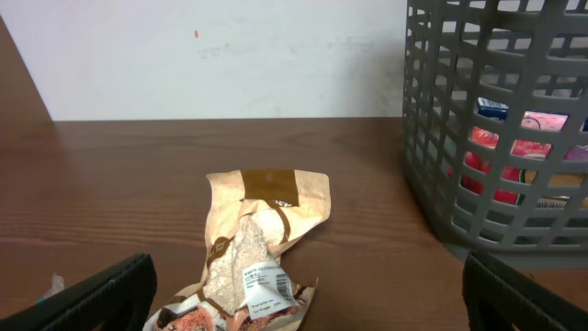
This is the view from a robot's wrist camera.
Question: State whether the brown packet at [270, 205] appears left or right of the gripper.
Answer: Left

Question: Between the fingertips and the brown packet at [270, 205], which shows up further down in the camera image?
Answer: The fingertips

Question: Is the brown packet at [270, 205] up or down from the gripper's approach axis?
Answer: Down

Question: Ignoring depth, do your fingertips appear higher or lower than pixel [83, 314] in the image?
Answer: Higher

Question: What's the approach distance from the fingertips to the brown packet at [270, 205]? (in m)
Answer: About 0.208 m

